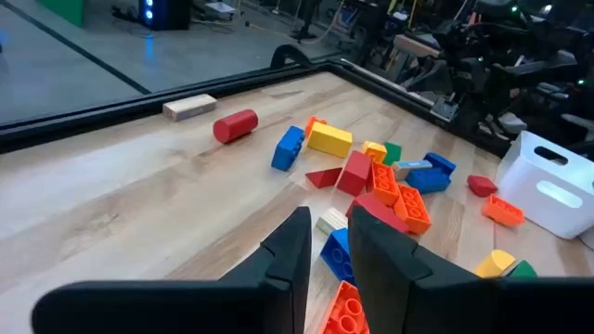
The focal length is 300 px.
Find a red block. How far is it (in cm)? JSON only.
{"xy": [355, 174], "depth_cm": 37.0}
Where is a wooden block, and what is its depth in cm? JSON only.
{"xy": [180, 109], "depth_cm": 39.4}
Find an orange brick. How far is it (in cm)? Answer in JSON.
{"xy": [409, 207], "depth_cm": 36.2}
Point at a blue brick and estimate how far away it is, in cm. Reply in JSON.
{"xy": [288, 149], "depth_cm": 36.4}
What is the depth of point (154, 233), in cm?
25.5
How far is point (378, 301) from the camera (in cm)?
7.5
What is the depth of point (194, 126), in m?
0.40
